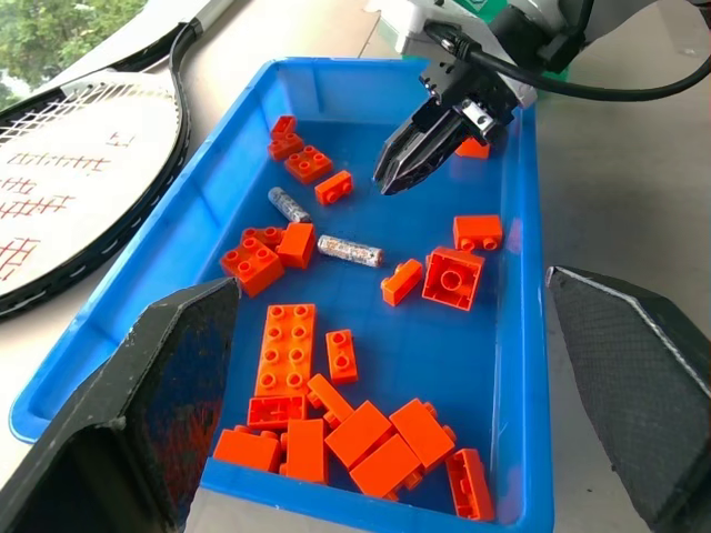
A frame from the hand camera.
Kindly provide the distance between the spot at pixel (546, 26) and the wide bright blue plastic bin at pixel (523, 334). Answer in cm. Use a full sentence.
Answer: Measured point to point, the spot at pixel (546, 26) and the wide bright blue plastic bin at pixel (523, 334) are 18.8cm apart.
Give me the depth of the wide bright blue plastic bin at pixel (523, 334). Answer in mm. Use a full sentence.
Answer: The wide bright blue plastic bin at pixel (523, 334) appears at a camera distance of 190mm.
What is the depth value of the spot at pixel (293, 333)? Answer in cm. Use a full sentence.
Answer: Relative to the camera, the spot at pixel (293, 333) sits at a depth of 25.6cm.
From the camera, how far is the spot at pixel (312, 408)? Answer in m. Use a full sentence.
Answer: The spot at pixel (312, 408) has a depth from the camera of 0.235m.
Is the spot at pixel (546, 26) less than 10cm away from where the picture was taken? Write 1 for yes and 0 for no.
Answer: 0
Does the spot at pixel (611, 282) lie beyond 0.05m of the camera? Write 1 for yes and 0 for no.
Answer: 1
